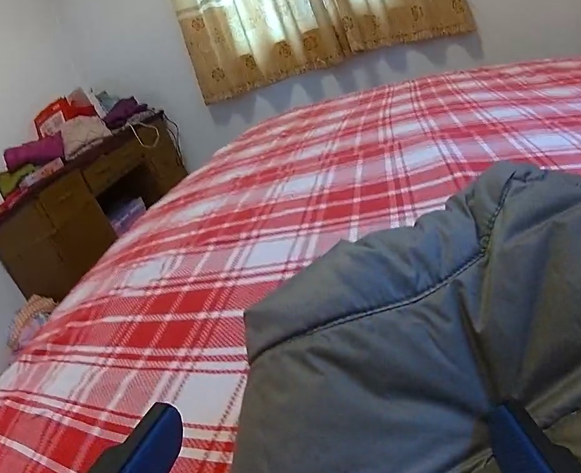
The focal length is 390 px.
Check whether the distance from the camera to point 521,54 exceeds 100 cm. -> Yes
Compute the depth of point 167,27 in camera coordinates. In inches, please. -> 78.0 in
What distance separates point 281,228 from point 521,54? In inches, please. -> 76.9 in
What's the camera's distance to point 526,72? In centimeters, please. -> 80.2 cm
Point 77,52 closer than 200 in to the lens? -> Yes
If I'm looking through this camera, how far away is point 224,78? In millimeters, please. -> 2028 mm
